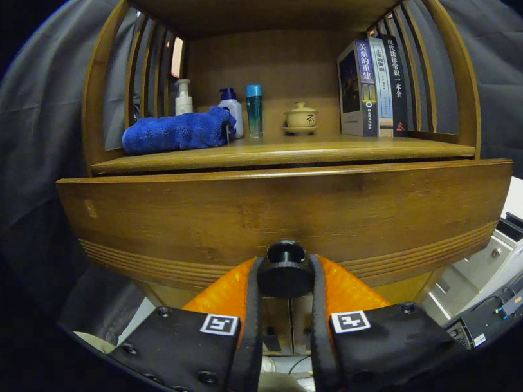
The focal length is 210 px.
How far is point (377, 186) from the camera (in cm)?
13.6
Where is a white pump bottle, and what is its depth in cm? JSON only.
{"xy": [183, 97], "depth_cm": 40.2}
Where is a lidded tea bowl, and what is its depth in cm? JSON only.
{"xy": [300, 117], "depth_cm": 42.3}
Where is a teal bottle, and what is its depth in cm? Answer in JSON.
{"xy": [254, 110], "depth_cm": 42.9}
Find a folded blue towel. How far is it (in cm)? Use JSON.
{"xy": [179, 131], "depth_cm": 24.3}
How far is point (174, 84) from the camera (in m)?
0.397
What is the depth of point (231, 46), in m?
0.436
